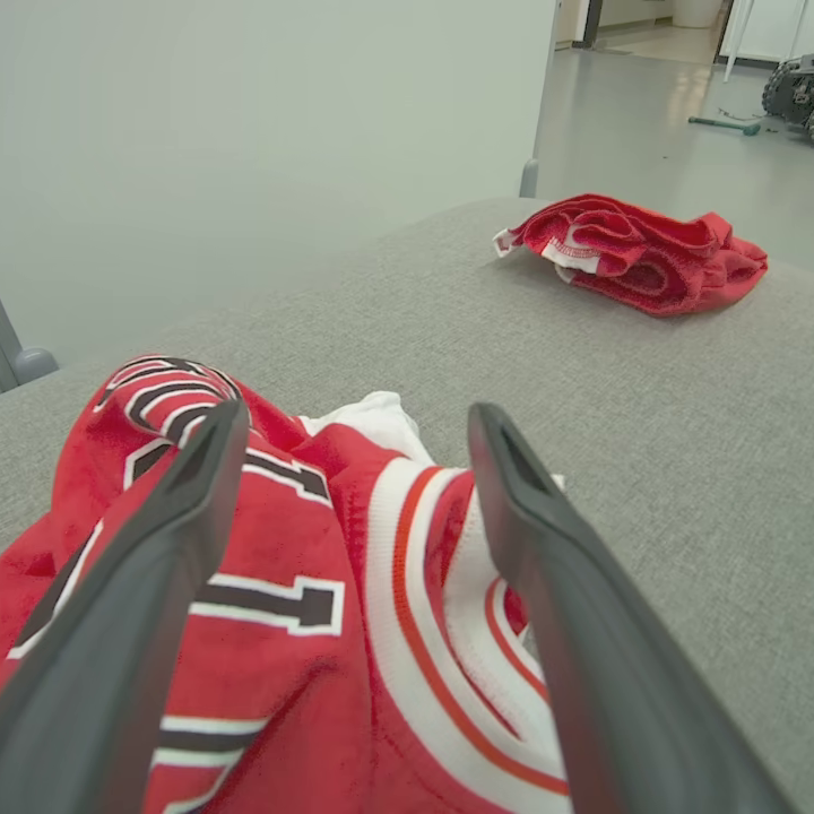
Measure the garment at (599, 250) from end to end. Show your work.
Real size ~ 18.9 cm
Endpoints: (497, 235), (761, 276)
Size in the image = sqrt((761 - 497)**2 + (276 - 235)**2) = 267 px
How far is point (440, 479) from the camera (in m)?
0.143
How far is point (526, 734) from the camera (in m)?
0.133
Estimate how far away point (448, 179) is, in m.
0.918
